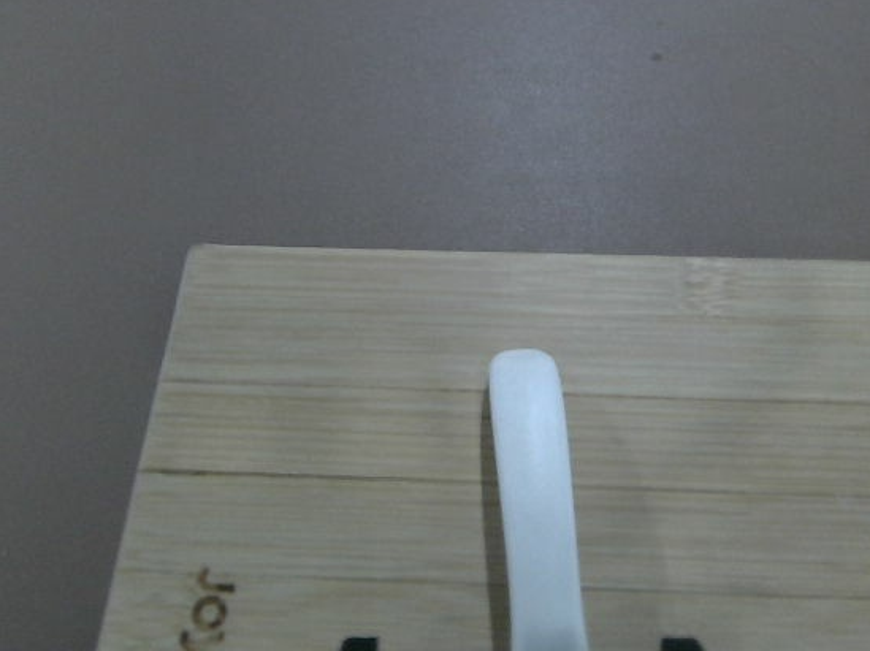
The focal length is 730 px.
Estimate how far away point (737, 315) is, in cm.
19.4
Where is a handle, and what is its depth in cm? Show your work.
Position in the image: (525, 390)
Edges: (501, 504), (572, 498)
Span in pixels = √((572 − 501)² + (504 − 498)²) = 71 px
True span ≈ 1.5 cm
Depth = focal length × true span ÷ span in pixels = 730 × 1.5 ÷ 71 = 15.4 cm
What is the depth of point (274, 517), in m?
0.171
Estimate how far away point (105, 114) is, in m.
0.248
